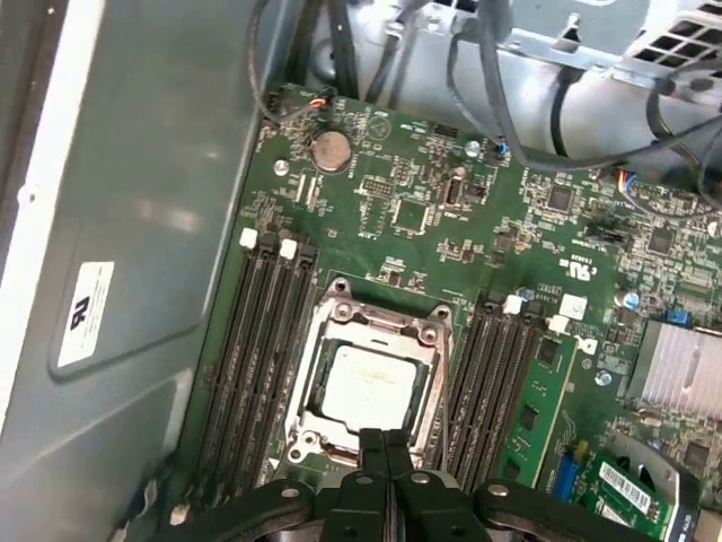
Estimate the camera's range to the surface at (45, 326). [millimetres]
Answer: 112
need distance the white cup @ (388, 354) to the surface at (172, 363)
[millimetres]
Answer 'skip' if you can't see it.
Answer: skip
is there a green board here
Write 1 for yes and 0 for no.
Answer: 1
